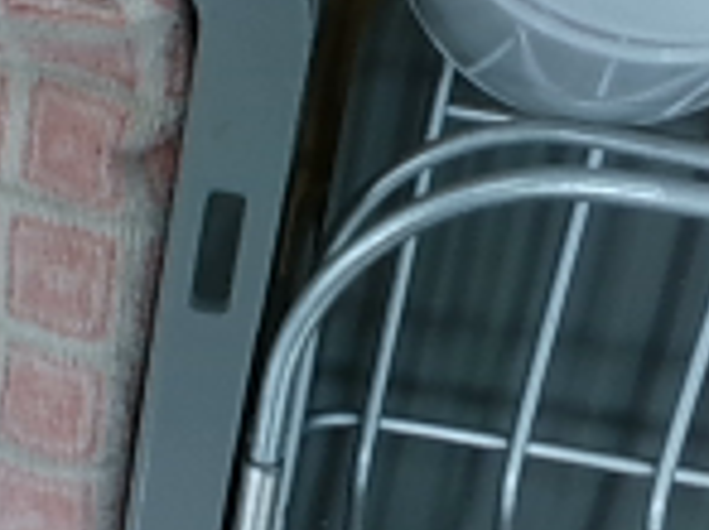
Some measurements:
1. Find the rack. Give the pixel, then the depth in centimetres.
column 677, row 445, 31 cm
